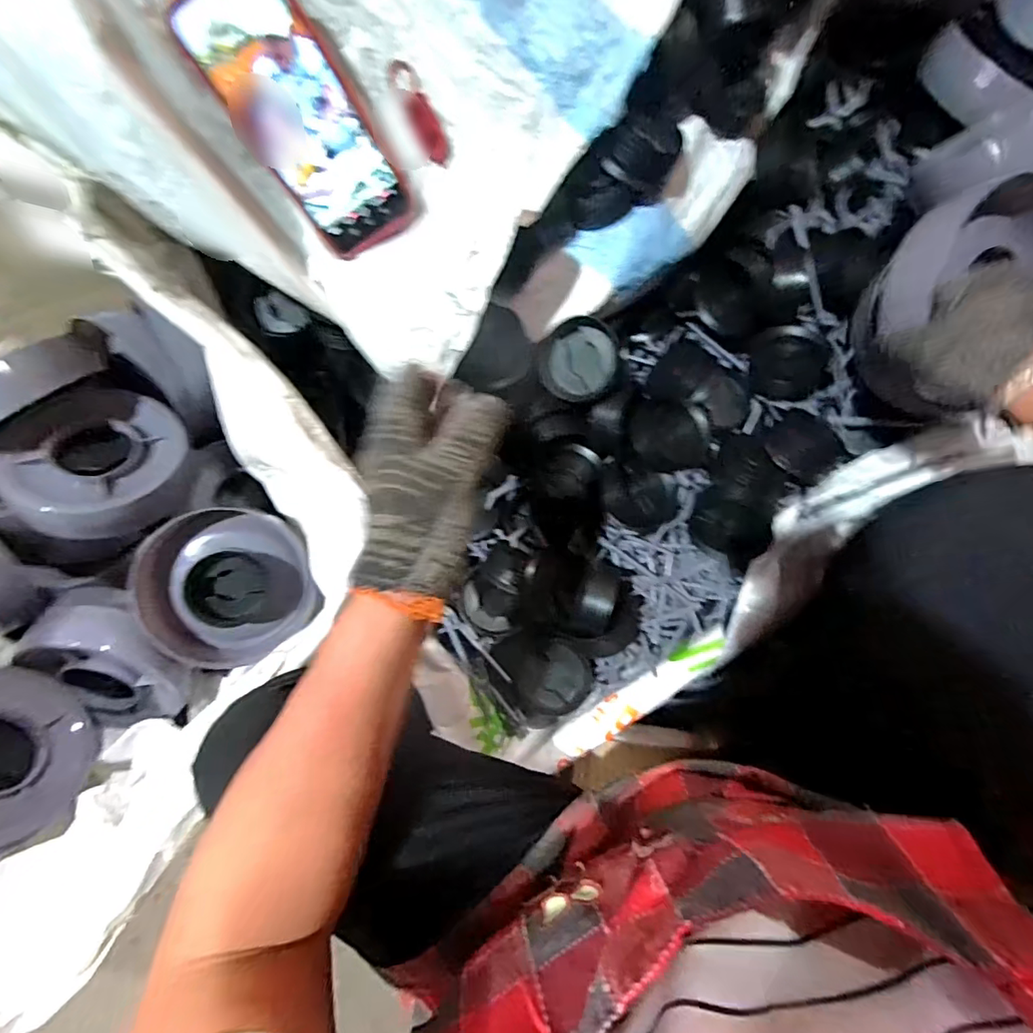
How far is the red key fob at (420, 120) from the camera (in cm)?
38.2
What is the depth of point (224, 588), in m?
0.514
